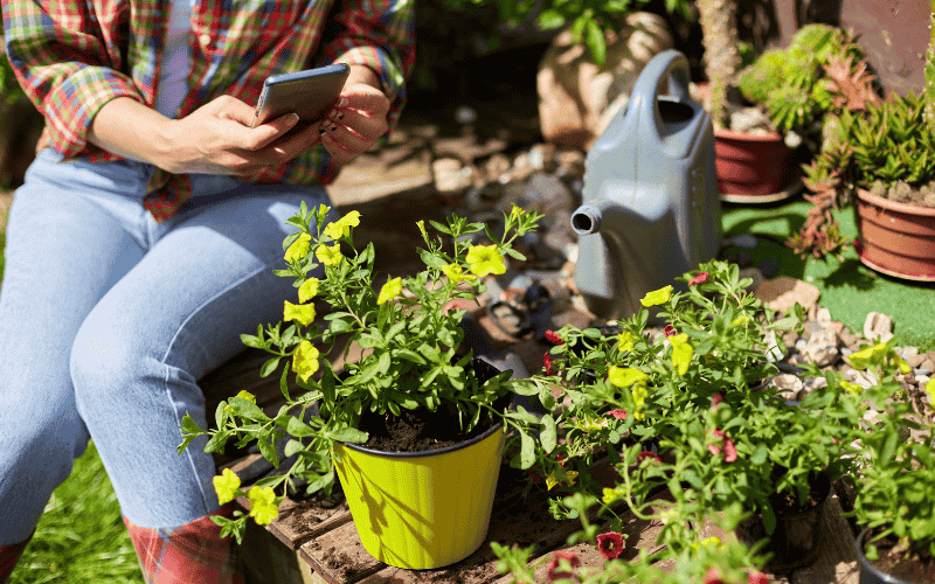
| true width of the gray watering can @ (646, 195) | 185 millimetres |
| the yellow plastic flower pot @ (422, 499) measured width | 149 millimetres |
| d(the smartphone @ (300, 94), the yellow plastic flower pot @ (422, 499)) | 464 millimetres |
| sensor-to-yellow plastic flower pot @ (422, 499) distance | 1061 millimetres |
